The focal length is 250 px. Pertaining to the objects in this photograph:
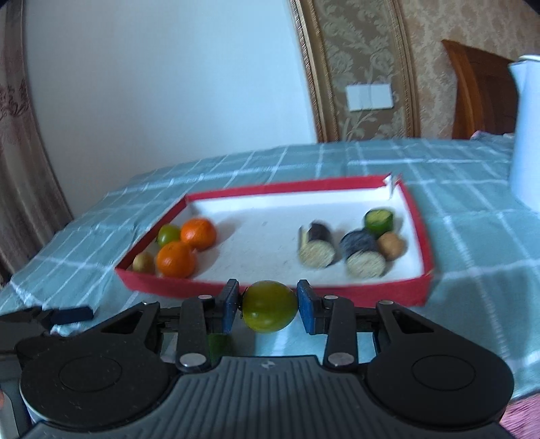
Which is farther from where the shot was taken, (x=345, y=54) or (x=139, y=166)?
(x=139, y=166)

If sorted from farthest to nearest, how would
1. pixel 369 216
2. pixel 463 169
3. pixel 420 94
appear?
1. pixel 420 94
2. pixel 463 169
3. pixel 369 216

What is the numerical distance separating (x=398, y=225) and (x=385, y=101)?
710mm

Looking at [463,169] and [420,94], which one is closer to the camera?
[463,169]

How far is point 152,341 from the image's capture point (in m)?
0.067

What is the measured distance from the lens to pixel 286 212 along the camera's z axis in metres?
0.337

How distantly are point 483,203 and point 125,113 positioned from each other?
114.0 centimetres

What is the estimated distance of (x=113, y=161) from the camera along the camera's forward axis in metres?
0.932

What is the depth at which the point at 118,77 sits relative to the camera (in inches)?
29.89

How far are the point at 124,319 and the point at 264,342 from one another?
0.428 feet

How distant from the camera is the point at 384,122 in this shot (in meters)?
0.789

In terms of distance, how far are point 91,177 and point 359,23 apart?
1.272 m

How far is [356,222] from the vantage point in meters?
0.286

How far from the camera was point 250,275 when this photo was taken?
0.822 ft

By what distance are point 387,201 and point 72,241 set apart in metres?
0.607

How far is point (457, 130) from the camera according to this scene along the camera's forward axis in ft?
2.569

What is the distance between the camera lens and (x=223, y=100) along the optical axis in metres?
0.835

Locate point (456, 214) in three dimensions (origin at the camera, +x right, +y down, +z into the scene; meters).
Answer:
(0.242, -0.014, 0.257)

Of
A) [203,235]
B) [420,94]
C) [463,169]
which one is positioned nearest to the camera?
[203,235]

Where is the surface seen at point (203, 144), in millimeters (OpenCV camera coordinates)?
(-248, -312, 916)

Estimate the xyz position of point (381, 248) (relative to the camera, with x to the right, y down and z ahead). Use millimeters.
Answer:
(105, 22, 216)

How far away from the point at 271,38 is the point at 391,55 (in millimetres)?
432

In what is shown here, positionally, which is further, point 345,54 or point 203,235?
point 345,54
